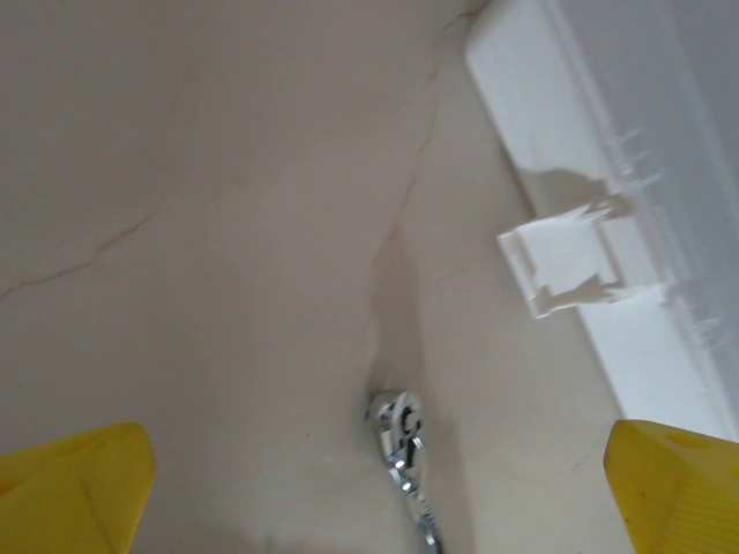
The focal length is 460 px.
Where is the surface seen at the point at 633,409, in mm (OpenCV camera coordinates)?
(135, 68, 231)

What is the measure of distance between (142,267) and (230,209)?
4.5cm

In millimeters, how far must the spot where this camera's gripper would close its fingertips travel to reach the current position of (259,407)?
127

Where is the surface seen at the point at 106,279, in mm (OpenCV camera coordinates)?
(-111, 2, 190)

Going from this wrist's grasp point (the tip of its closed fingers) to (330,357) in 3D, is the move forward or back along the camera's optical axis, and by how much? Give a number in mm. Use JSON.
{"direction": "forward", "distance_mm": 122}

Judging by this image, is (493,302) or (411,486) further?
(493,302)

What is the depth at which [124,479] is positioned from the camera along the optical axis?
0.085 m

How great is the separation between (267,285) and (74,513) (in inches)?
5.53

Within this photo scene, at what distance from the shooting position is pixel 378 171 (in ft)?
0.733

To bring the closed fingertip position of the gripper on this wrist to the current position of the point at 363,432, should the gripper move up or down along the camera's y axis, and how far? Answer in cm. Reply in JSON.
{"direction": "down", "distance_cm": 4.1}

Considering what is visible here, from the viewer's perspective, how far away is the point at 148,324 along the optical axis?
0.194 meters

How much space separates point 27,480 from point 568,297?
0.204 metres

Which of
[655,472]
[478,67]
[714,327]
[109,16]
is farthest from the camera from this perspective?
[478,67]

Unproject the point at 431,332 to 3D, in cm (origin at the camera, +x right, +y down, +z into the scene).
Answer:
(3.1, 2.9, 23.0)

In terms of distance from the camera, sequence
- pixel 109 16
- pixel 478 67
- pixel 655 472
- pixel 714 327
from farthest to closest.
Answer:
pixel 478 67 → pixel 109 16 → pixel 714 327 → pixel 655 472

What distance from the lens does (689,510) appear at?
70 mm

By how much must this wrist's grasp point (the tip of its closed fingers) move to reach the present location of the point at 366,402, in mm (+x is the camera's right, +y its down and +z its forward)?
(-3, 26, 127)

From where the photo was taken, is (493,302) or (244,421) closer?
(244,421)

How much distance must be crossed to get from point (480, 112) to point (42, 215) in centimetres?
20.9

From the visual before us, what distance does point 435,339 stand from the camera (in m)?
0.230

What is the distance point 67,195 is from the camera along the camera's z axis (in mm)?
187

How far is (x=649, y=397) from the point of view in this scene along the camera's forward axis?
21.3 cm

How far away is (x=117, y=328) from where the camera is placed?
0.191m

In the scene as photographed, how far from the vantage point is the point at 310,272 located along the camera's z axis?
8.41 inches

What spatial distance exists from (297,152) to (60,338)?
0.128 m

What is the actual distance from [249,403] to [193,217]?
0.087 meters

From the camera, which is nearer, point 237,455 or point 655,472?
point 655,472
